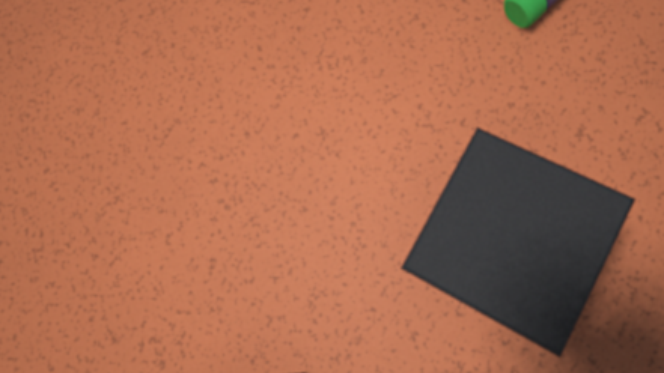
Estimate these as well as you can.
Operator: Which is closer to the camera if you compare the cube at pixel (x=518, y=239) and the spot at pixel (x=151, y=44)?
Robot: Pretty sure it's the cube at pixel (x=518, y=239).
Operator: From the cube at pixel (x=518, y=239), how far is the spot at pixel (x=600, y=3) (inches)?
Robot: approx 5in
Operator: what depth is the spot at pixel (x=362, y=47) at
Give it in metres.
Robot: Estimated at 0.19m.
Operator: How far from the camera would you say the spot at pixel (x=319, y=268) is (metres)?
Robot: I'd say 0.17m.
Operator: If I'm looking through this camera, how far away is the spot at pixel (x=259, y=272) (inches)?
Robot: 7in, roughly.
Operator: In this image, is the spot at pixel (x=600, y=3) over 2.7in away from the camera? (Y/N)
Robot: Y.
